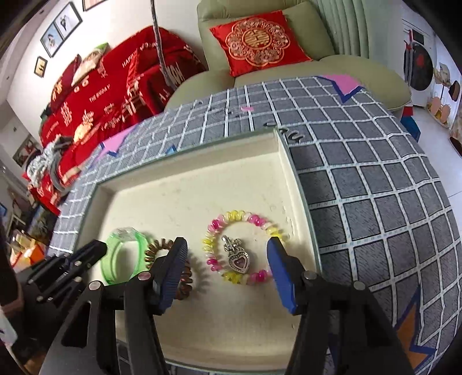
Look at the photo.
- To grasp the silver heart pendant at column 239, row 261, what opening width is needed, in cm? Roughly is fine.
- 2 cm
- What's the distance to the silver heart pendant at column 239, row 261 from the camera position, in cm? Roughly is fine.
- 14 cm
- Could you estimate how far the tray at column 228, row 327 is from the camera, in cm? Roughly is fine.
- 11 cm
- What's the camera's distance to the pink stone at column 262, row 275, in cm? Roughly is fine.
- 13 cm
